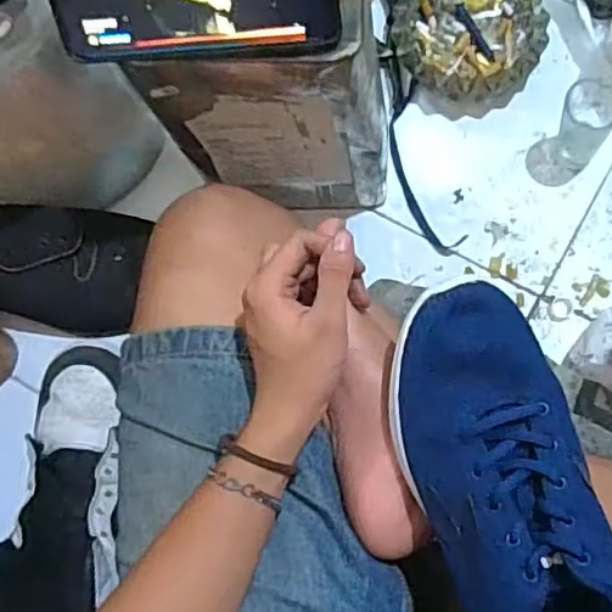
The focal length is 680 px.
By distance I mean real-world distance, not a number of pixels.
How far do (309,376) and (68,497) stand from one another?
240mm

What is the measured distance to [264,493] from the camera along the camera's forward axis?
421 mm

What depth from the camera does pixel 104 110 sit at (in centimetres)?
60.8

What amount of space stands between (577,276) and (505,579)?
330mm

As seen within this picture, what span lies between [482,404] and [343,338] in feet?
0.317

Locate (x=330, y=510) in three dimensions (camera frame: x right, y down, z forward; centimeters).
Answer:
(1.9, 13.8, 45.9)

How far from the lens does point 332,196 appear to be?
63.3cm

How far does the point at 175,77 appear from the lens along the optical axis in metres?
0.487

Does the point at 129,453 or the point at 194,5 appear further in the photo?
the point at 129,453

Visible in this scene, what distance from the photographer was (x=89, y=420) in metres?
0.596

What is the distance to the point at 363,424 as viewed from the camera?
463 millimetres

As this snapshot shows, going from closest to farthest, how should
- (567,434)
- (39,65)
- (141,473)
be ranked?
1. (567,434)
2. (141,473)
3. (39,65)

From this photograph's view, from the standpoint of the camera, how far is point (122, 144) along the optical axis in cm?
65.5

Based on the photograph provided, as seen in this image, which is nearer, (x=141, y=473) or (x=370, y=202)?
(x=141, y=473)

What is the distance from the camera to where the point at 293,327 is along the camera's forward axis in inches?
16.83

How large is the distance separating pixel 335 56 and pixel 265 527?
0.299m

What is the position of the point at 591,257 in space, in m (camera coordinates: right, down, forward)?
(0.269, -0.046, 0.603)

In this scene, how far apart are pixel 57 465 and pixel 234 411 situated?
184 millimetres

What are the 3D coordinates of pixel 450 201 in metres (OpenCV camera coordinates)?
(0.141, -0.100, 0.640)

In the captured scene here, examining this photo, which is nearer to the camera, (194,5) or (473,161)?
(194,5)

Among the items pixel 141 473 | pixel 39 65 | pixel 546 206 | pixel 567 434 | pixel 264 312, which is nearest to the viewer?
pixel 567 434

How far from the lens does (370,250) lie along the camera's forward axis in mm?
637
